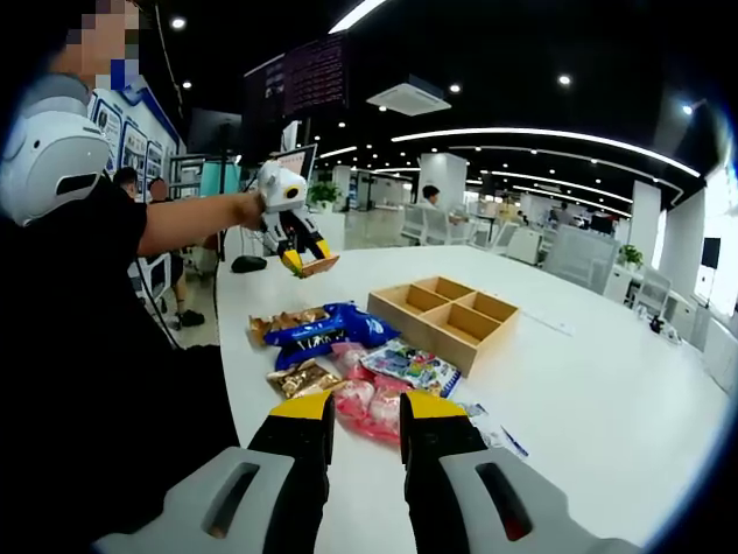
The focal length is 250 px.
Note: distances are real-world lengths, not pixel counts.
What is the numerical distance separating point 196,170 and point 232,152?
156.75 inches

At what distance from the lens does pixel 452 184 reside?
4.96 meters

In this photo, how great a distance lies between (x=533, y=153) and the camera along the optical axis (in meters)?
3.84

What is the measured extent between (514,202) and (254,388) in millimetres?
6131

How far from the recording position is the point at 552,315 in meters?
0.47

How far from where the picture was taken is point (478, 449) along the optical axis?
0.196 feet

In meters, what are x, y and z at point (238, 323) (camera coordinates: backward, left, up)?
(-0.350, 0.209, -0.074)

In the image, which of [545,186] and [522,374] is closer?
[522,374]

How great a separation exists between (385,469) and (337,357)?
15.8 cm

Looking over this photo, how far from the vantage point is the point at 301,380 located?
241mm

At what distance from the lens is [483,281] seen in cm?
67.5

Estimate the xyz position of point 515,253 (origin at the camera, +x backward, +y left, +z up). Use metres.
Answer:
(-4.776, -3.278, 0.532)

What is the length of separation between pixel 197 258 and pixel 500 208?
4.53 metres

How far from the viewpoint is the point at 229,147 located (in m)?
1.36

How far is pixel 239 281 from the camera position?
51.5 cm

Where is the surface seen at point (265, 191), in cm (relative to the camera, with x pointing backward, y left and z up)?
(-36.3, 17.1, 14.1)

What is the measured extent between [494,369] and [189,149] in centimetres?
186.0

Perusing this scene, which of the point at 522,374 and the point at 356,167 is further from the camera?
the point at 356,167

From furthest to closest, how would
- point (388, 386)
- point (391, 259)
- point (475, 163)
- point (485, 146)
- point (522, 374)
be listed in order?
1. point (475, 163)
2. point (485, 146)
3. point (391, 259)
4. point (522, 374)
5. point (388, 386)

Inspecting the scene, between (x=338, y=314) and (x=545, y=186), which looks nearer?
(x=338, y=314)

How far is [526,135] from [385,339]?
5.25 m

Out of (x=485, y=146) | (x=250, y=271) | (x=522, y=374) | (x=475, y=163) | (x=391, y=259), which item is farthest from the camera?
(x=475, y=163)

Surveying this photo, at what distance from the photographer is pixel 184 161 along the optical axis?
3.84 meters
